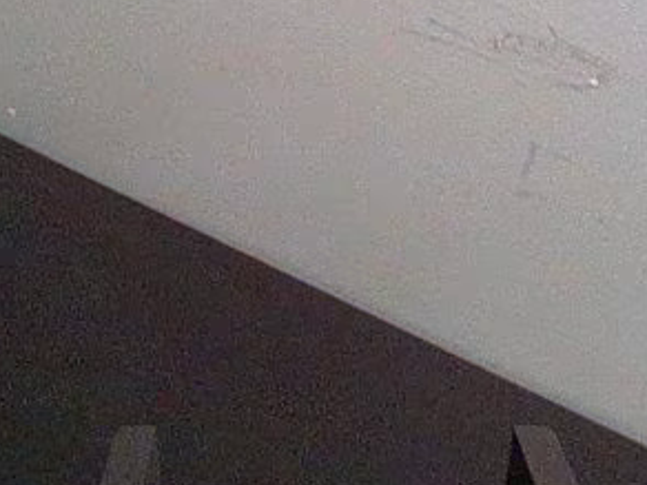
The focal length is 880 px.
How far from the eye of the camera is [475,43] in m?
0.391

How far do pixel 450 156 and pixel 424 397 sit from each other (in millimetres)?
114

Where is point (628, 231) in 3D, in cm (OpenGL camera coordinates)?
(14.2, 0.6, -41.3)

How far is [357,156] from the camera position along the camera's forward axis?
0.428m

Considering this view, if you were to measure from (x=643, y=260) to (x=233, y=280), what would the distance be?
19.5 centimetres

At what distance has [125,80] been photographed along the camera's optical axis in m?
0.441

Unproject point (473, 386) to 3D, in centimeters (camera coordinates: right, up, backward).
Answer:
(7.2, -6.9, -43.2)

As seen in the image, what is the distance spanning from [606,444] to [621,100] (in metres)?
0.168

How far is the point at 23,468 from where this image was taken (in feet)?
0.972

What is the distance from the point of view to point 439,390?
1.373 feet

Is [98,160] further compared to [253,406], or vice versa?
[98,160]

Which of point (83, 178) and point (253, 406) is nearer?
point (253, 406)

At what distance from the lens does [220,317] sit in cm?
40.1

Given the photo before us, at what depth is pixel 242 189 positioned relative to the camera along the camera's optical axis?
17.76 inches

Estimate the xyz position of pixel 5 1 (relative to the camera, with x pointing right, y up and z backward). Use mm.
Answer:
(-165, 125, -438)

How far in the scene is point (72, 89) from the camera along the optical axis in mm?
450

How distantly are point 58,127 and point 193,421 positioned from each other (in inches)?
7.87

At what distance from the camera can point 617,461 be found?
427 millimetres

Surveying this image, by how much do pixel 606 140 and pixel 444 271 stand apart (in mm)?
102

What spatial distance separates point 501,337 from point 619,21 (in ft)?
0.551
